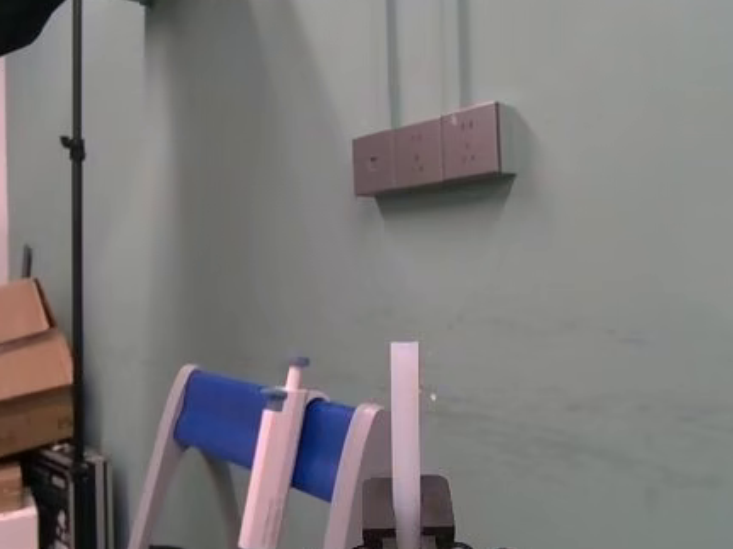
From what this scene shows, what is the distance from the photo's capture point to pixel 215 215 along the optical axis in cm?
133.3

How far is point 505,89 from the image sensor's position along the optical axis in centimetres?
82.5

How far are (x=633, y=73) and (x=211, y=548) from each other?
1225 millimetres

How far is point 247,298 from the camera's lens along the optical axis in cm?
125.3

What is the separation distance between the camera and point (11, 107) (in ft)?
7.931

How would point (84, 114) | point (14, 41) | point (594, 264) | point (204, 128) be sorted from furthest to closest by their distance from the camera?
point (84, 114) > point (204, 128) > point (14, 41) > point (594, 264)

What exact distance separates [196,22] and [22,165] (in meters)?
1.264

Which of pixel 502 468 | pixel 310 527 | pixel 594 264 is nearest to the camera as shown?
pixel 594 264

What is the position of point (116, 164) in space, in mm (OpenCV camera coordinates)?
(-637, -282, 1693)

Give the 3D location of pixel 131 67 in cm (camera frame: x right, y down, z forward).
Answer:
(-57.4, -50.7, 161.7)

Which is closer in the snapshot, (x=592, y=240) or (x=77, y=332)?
(x=592, y=240)

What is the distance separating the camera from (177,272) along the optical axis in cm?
145.3

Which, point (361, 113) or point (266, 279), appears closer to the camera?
point (361, 113)

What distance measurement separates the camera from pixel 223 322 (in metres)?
1.317

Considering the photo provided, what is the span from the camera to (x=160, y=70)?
150.3 cm

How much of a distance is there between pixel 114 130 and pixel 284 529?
3.576ft

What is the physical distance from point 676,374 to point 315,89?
27.74 inches

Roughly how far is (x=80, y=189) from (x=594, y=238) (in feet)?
2.967

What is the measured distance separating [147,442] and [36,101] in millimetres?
1299

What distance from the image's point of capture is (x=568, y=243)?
2.515ft

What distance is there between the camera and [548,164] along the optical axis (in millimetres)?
783

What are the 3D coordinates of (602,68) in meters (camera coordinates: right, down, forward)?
(0.261, -0.227, 0.732)

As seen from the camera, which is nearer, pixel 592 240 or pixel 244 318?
pixel 592 240
